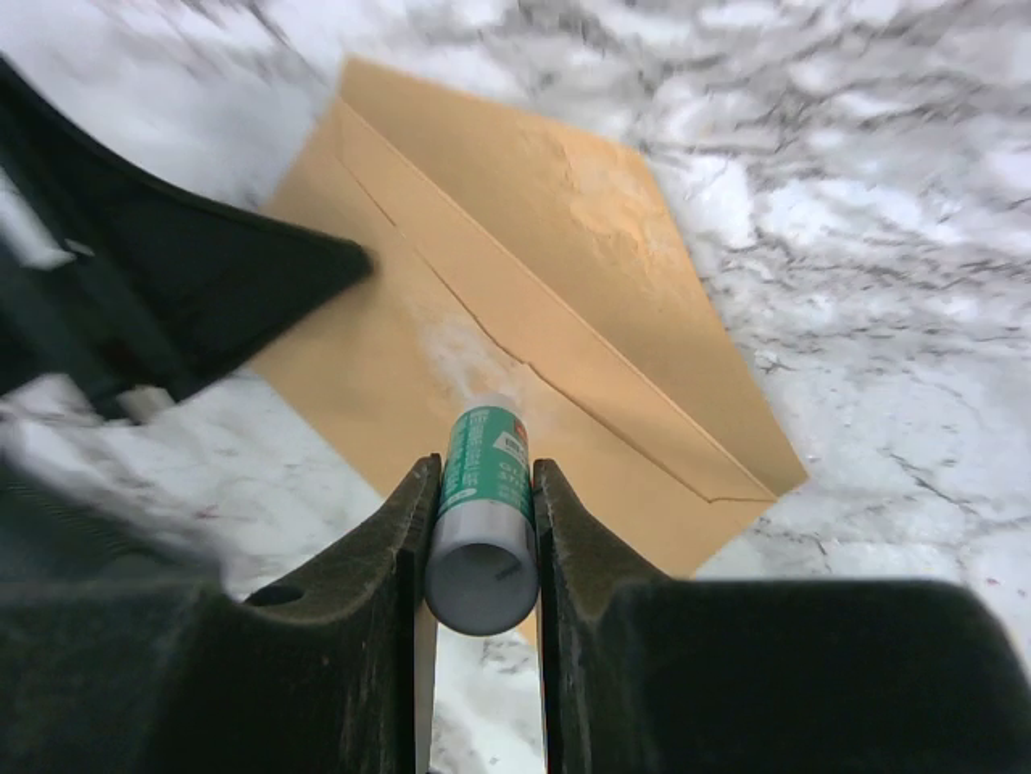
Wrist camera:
How far is the envelope from where the picture was taken? Use metres. Number only.
0.229
How wide is the glue stick, so I know how far to open the claw? Use metres. Number only.
0.017
How far off is the glue stick from whoever took this picture? Use metres. Number only.
0.109
